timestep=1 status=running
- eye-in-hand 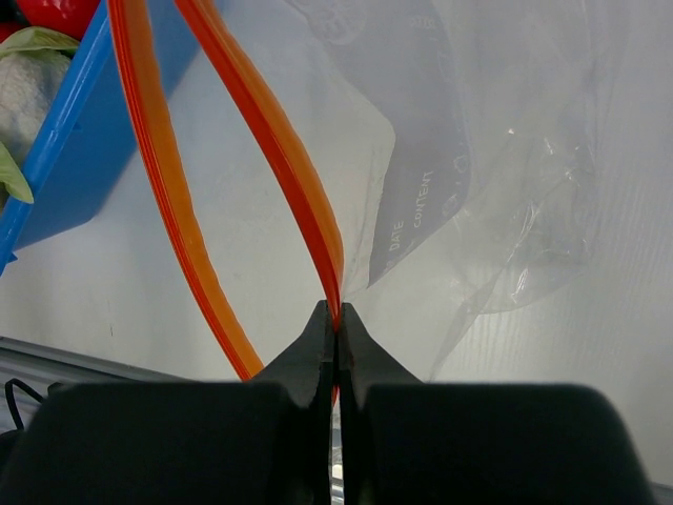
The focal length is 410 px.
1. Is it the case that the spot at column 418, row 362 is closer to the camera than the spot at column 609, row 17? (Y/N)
N
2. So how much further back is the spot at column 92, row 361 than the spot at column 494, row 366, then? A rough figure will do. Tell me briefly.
Around 17 centimetres, I think.
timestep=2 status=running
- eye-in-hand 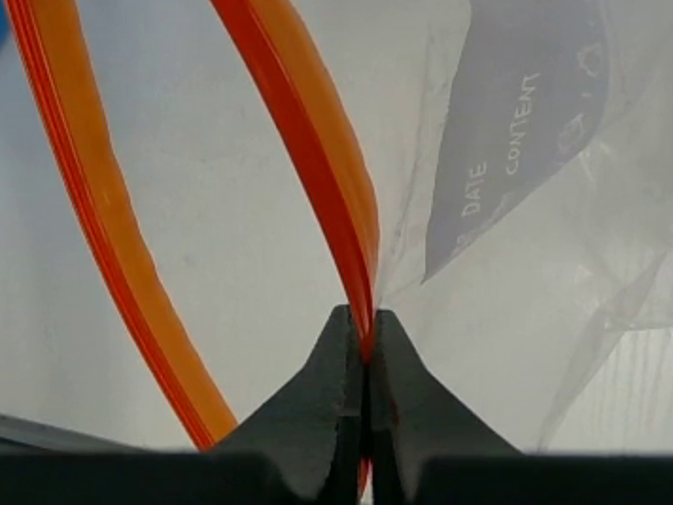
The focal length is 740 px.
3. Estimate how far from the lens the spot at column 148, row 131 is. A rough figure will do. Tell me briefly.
Its depth is about 40 centimetres.
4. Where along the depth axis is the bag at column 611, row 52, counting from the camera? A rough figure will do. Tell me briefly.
It's 30 centimetres away.
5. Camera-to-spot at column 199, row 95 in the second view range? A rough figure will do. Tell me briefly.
39 centimetres from the camera.
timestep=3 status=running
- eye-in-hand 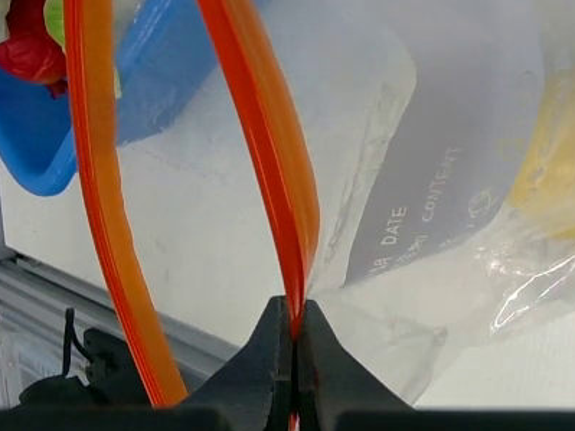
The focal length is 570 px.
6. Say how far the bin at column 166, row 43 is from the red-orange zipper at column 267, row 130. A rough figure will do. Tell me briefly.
About 24 centimetres, straight-line.
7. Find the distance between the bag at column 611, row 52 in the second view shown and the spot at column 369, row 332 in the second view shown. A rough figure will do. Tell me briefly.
Somewhere around 23 centimetres.
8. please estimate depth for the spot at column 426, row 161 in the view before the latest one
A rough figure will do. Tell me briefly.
Somewhere near 35 centimetres.
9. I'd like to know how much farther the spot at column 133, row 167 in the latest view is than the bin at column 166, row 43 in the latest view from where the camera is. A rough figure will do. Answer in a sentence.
The spot at column 133, row 167 in the latest view is farther by 20 centimetres.
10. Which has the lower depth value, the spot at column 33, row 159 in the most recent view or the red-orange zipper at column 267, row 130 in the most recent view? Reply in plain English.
The red-orange zipper at column 267, row 130 in the most recent view, it seems.
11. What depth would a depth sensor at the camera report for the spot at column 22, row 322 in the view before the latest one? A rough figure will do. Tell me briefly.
48 centimetres from the camera.
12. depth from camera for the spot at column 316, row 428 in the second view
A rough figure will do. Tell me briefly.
Roughly 9 centimetres.
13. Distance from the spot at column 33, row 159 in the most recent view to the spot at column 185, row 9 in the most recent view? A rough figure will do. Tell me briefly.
I'd say 18 centimetres.
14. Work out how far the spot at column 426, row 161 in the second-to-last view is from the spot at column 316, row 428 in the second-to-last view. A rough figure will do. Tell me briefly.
Best guess: 27 centimetres.
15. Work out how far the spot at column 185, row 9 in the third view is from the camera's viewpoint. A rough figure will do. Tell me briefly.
Roughly 31 centimetres from the viewpoint.
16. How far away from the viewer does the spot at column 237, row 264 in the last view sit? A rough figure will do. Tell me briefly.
It's 48 centimetres away.
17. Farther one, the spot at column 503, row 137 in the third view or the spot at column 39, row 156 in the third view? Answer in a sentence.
I'd go with the spot at column 39, row 156 in the third view.
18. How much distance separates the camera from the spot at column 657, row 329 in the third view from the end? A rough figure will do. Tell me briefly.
Somewhere near 30 centimetres.
